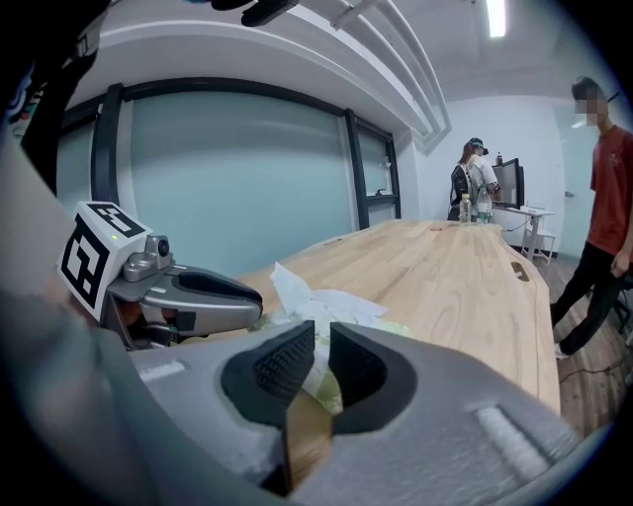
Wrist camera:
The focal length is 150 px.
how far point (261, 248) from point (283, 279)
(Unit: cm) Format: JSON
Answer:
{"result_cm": 80.4}
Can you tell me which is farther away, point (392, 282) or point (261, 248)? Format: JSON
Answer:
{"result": "point (261, 248)"}
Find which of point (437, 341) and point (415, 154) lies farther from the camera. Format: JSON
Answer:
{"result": "point (415, 154)"}
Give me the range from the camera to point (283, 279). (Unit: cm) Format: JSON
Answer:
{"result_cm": 15.1}
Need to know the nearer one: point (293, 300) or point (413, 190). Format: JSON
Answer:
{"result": "point (293, 300)"}
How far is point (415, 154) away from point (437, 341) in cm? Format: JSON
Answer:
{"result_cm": 218.5}
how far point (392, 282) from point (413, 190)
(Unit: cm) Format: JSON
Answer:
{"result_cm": 191.0}
